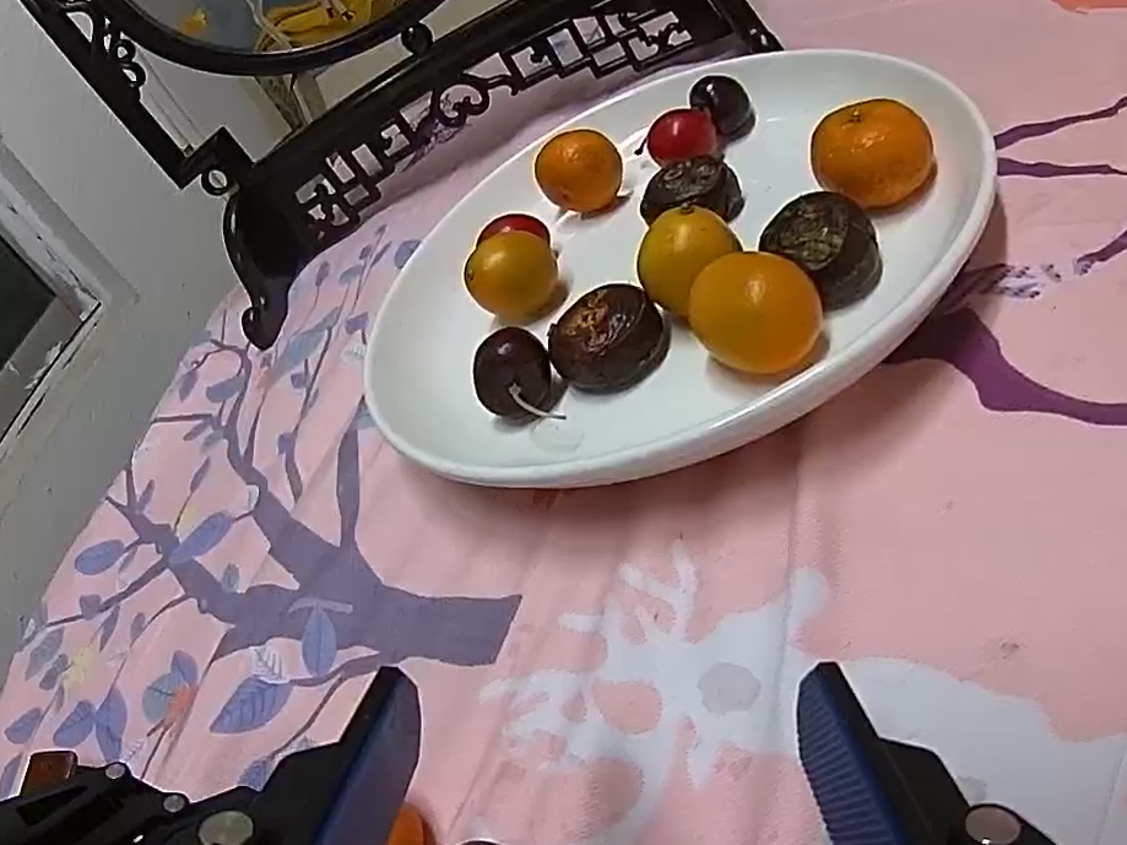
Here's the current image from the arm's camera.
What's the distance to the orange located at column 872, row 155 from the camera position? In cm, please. 22.7 centimetres.
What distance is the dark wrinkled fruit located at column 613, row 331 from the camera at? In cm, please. 24.1 centimetres.
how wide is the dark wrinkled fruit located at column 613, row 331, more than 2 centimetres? Yes.
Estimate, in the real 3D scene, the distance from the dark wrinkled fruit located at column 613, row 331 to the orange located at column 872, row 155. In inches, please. 4.3 inches.
